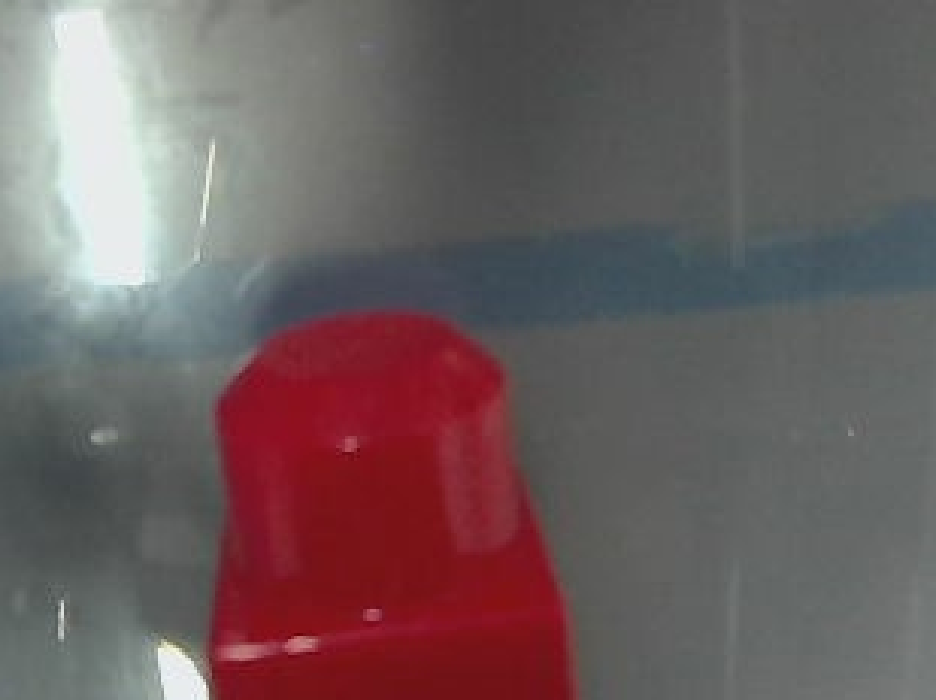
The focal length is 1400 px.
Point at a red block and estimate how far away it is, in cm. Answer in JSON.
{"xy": [392, 650], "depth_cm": 11.5}
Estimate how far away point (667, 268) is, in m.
0.147
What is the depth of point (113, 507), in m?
0.154
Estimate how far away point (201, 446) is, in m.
0.152
